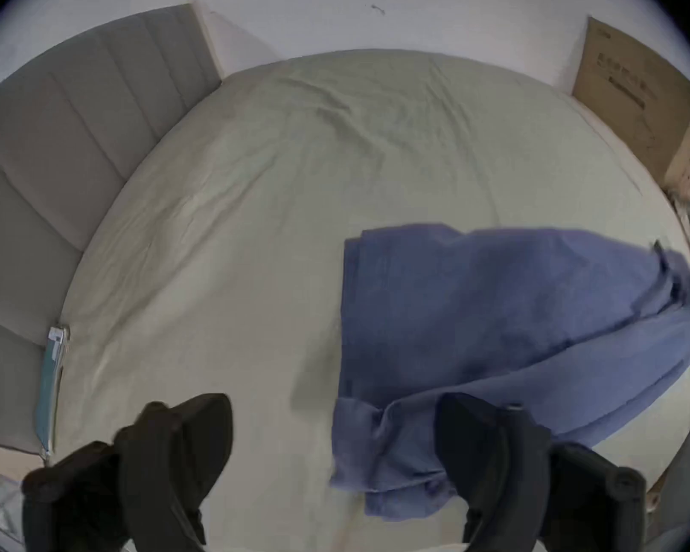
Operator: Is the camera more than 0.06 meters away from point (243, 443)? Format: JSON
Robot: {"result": true}
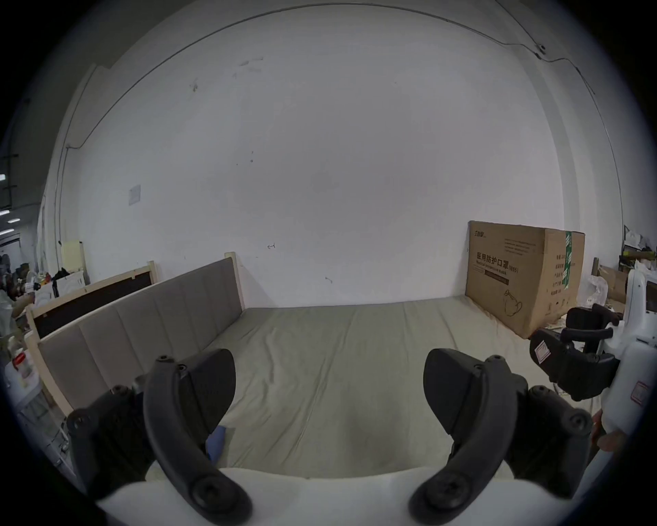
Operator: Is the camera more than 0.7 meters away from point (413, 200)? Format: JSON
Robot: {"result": true}
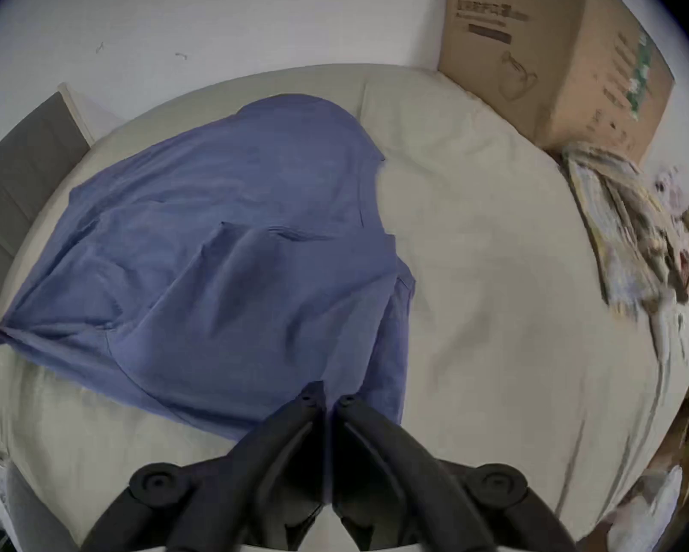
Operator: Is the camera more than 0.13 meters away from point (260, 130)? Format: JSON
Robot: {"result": true}
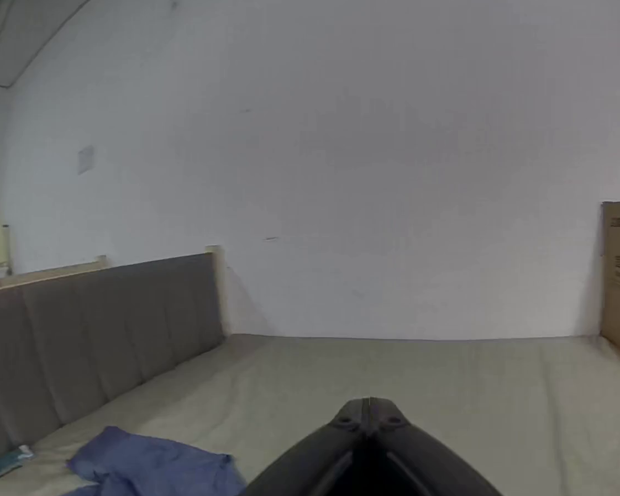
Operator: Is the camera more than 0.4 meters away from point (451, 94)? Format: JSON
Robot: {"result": true}
